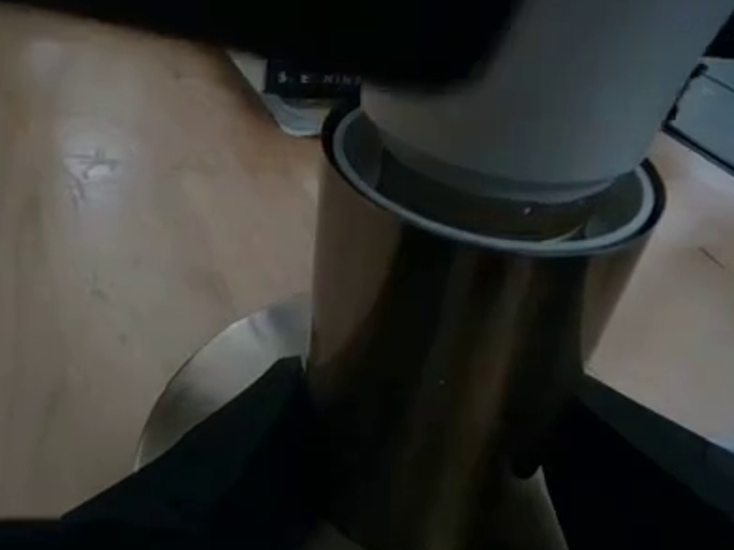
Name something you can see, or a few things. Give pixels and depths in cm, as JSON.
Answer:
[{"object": "brass-coloured socket", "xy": [458, 391], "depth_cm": 7.8}]

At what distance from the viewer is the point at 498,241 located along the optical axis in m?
0.066

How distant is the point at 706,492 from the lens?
0.062 metres

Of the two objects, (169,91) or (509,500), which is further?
(169,91)

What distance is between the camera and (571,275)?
2.71 inches

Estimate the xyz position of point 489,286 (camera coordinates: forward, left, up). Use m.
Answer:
(0.068, -0.014, -0.001)

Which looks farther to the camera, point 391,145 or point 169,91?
point 169,91

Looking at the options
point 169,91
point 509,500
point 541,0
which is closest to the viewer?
point 541,0

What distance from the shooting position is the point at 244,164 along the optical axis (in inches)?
9.41

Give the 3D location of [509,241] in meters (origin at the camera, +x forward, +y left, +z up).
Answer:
(0.067, -0.016, 0.004)

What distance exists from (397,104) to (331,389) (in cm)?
4.2

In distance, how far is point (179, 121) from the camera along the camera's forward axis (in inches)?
10.06

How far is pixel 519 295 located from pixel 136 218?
0.530 ft

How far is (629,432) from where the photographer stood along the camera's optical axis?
2.99 inches

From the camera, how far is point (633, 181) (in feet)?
0.244

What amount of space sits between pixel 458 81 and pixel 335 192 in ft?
0.072

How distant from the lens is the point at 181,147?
24.0cm

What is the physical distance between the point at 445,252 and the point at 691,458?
0.122 feet
